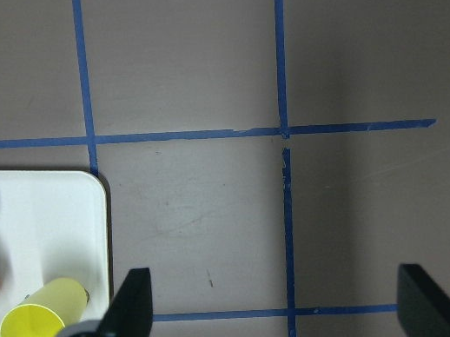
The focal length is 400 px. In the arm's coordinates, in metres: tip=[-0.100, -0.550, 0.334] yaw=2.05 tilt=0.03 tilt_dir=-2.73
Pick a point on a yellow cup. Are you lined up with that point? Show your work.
Yellow cup: at (56, 306)
Spot straight below the gripper: (253, 154)
Gap right in the picture ≈ -0.225 m
Gap up in the picture ≈ -0.159 m
Picture right, in the arm's axes = (cos(yaw), sin(yaw)) = (cos(2.05), sin(2.05)) = (-0.461, 0.887)
Picture up, in the arm's axes = (-sin(yaw), cos(yaw)) = (-0.887, -0.461)
Move = gap right · picture right + gap up · picture up = -0.225 · (-0.461, 0.887) + (-0.159) · (-0.887, -0.461) = (0.245, -0.126) m
New position = tip + move = (-0.100, -0.550) + (0.245, -0.126) = (0.145, -0.676) m
Distance to move = √(0.245² + (-0.126)²) = 0.276 m
Lined up (within 0.02 m)? 0.276 ≥ 0.02, so no
